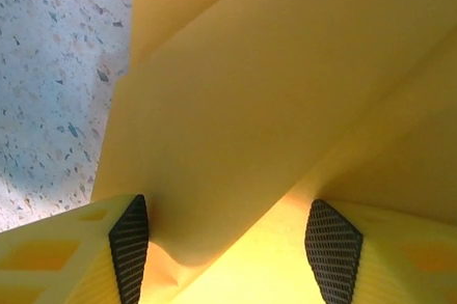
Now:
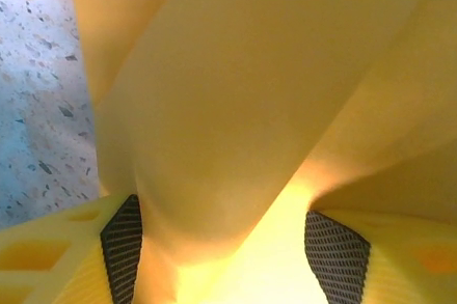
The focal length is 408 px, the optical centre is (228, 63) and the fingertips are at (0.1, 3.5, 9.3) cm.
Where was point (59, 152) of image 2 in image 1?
[89, 115]
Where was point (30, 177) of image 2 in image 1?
[57, 139]
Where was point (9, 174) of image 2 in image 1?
[39, 134]
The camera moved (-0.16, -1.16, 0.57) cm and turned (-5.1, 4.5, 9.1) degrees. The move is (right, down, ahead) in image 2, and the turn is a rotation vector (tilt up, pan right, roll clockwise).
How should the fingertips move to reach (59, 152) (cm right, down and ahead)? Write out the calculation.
Match in image 1: (89, 115)
Lens distortion: small
Corrected for the turn = (89, 115) rotated by (5.1, -4.5, -9.1) degrees = (61, 104)
Parallax in y = 104 − 152 = -48 px
Pixels from centre = 104 − 63 = 41 px
Depth = (focal length × move down − pixels from centre × move ahead) ÷ parallax = (408 × (-1.16) − 41 × 0.57) ÷ (-48) = (-473.28 − 23.37) ÷ (-48) = -496.65 ÷ (-48) = 10.3 cm
Right of the camera = (x − centre x) × depth ÷ focal length = (59 − 228) × 10.3 ÷ 408 = -4.3 cm
Down from the camera = (y − centre y) × depth ÷ focal length = (152 − 63) × 10.3 ÷ 408 = 2.2 cm
From the fingertips = (right, down, depth) − fingertips = (-4.3, 2.2, 10.3) − (0.1, 3.5, 9.3) = (-4.4, -1.3, 1.0) cm
Would closing now pinch that exact spot? maybe
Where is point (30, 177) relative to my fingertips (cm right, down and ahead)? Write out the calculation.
Match in image 1: (57, 139)
Lens distortion: small
Corrected for the turn = (57, 139) rotated by (5.1, -4.5, -9.1) degrees = (33, 133)
Parallax in y = 133 − 177 = -44 px
Pixels from centre = 133 − 63 = 70 px
Depth = (focal length × move down − pixels from centre × move ahead) ÷ parallax = (408 × (-1.16) − 70 × 0.57) ÷ (-44) = (-473.28 − 39.9) ÷ (-44) = -513.18 ÷ (-44) = 11.7 cm
Right of the camera = (x − centre x) × depth ÷ focal length = (30 − 228) × 11.7 ÷ 408 = -5.7 cm
Down from the camera = (y − centre y) × depth ÷ focal length = (177 − 63) × 11.7 ÷ 408 = 3.3 cm
From the fingertips = (right, down, depth) − fingertips = (-5.7, 3.3, 11.7) − (0.1, 3.5, 9.3) = (-5.8, -0.2, 2.4) cm
Would closing now pinch that exact spot? no
